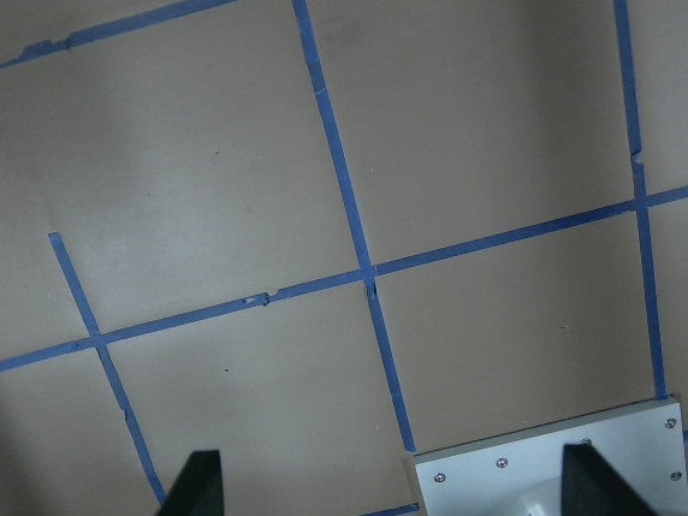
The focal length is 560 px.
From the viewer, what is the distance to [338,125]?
44.8 cm

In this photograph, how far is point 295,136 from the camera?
449 millimetres

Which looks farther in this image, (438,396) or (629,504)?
(438,396)

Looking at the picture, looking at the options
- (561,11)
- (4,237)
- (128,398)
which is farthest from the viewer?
(128,398)

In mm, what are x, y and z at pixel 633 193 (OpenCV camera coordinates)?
(242, -54, 466)

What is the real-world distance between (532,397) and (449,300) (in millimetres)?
127

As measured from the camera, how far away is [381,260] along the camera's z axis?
1.572 feet

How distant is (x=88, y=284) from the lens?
18.94 inches

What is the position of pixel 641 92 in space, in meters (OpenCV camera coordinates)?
(0.237, -0.132, 0.444)

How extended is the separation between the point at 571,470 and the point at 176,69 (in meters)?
0.402

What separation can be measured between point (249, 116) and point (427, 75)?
14.4 cm

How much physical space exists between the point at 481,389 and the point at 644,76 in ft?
0.971

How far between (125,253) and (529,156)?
0.346 m

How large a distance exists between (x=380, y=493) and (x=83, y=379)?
11.77 inches

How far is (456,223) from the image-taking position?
47.1 cm

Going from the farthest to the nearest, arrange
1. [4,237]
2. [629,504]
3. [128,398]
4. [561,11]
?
[128,398]
[4,237]
[561,11]
[629,504]

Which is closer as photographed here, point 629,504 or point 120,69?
point 629,504

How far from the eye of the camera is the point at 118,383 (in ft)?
1.666

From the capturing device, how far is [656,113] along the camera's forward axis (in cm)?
44.9

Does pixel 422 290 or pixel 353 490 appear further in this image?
pixel 353 490

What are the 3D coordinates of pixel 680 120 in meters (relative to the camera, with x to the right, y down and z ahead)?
(0.272, -0.111, 0.450)

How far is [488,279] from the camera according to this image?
0.485 meters

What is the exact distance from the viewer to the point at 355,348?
0.501 meters
